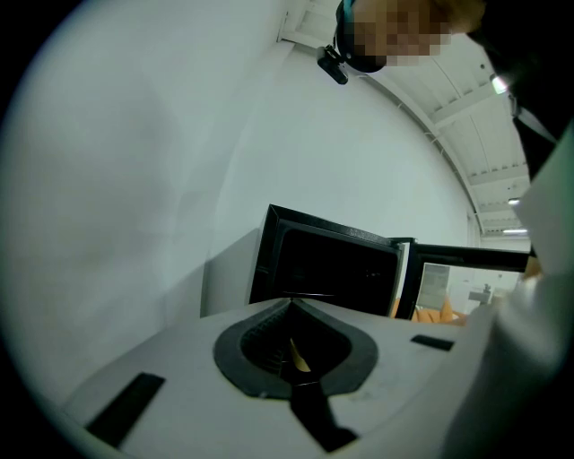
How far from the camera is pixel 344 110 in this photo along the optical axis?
2.524ft

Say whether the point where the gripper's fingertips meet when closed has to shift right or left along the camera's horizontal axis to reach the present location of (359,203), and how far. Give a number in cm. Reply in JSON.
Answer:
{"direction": "right", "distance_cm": 40.8}

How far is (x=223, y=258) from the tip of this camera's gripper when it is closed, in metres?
0.509

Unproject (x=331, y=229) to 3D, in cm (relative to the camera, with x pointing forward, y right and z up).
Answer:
(25.3, 8.3, 0.1)

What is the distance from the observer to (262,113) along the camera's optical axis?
59.3 centimetres

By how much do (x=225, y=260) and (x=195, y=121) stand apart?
649 mm

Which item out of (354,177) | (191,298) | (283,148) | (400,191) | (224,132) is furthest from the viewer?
(400,191)

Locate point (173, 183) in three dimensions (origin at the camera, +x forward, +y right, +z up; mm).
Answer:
(421, -447, 181)

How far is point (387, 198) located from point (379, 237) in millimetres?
745

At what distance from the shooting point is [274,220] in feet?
0.733

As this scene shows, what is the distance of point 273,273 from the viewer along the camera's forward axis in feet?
0.710

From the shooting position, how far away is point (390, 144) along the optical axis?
2.904ft

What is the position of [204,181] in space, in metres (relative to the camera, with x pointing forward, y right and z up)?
(0.469, -0.327, 0.190)

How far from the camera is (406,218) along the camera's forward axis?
2.855ft

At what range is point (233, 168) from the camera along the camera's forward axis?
1.795 ft

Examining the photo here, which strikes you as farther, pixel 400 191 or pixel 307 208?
pixel 400 191

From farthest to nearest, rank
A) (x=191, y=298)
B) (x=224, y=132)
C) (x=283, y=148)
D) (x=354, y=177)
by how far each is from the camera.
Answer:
(x=354, y=177) → (x=283, y=148) → (x=224, y=132) → (x=191, y=298)

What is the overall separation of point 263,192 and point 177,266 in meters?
0.467

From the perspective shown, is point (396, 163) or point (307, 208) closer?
point (307, 208)

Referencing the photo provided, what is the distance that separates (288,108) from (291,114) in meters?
0.047

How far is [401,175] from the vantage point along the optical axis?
0.886 meters

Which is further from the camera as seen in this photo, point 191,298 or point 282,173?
point 282,173

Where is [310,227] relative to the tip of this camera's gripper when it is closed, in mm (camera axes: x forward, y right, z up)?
(132, 33, 57)

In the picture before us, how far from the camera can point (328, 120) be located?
2.348 ft

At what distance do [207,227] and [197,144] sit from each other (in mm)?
362

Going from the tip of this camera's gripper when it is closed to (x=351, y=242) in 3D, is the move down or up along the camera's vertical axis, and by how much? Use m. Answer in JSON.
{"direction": "up", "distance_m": 0.026}

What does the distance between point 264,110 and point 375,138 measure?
0.847 m
